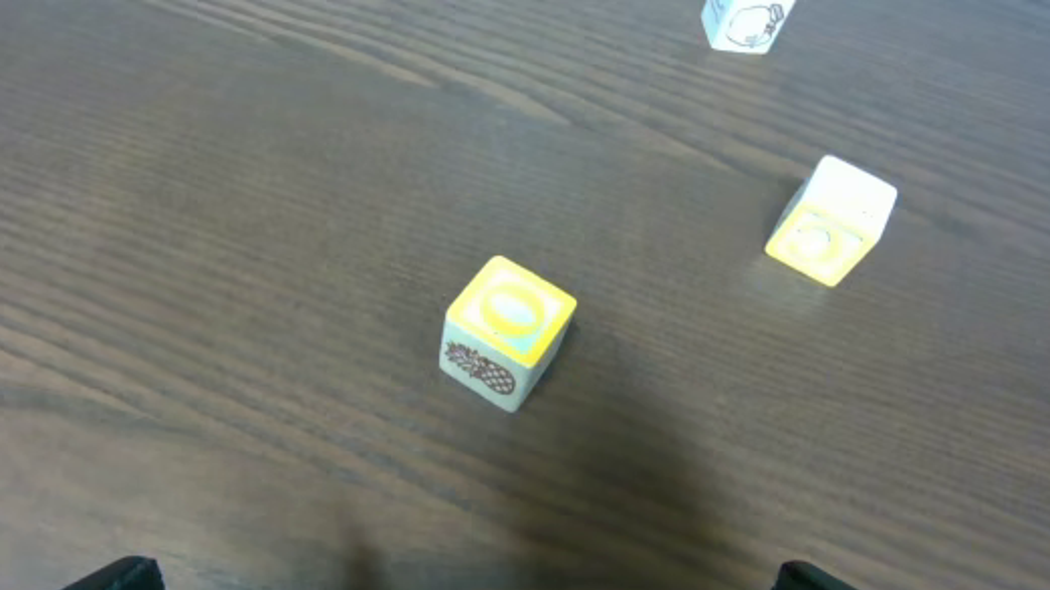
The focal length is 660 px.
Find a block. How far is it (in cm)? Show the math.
Location: (510, 311)
Edges: (466, 386), (537, 276)
Apparent size = sqrt((537 - 466)**2 + (386 - 276)**2) = 131 px
Physical size ~ 4.1 cm
Depth = focal length * physical size / apparent size = 660 * 4.1 / 131 = 20.7 cm
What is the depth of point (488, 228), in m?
0.25
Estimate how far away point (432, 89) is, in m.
0.28
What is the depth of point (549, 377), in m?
0.22
